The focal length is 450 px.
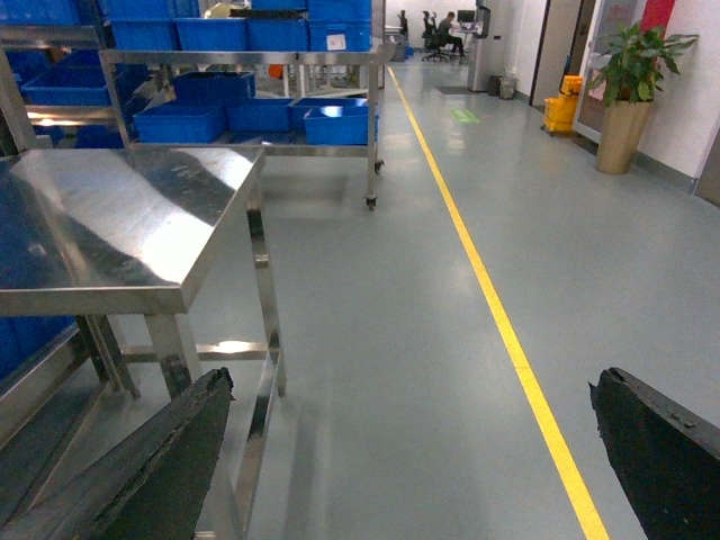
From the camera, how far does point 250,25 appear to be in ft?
8.072

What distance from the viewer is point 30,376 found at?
1129 mm

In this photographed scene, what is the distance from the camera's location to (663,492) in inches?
3.17

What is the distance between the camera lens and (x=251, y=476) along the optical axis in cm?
98.7

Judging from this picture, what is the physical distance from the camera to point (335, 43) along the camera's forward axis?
2512 mm

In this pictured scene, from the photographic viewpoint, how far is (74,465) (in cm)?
123.2

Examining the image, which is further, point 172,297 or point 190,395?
point 172,297

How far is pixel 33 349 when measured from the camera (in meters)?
1.213

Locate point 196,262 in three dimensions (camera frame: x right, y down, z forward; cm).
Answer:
(-22.4, -2.2, 59.0)

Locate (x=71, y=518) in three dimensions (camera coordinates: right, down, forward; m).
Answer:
(-0.040, 0.032, 0.061)

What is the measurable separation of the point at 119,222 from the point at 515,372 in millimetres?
1309

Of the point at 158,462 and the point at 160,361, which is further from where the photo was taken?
the point at 160,361

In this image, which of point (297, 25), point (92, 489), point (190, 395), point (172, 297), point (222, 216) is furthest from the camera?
point (297, 25)

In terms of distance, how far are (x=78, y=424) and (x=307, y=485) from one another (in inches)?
26.31

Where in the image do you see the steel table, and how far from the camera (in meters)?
[114, 242], 0.643 meters

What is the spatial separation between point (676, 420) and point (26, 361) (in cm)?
146.5

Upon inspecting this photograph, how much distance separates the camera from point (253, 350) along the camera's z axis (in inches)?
53.93
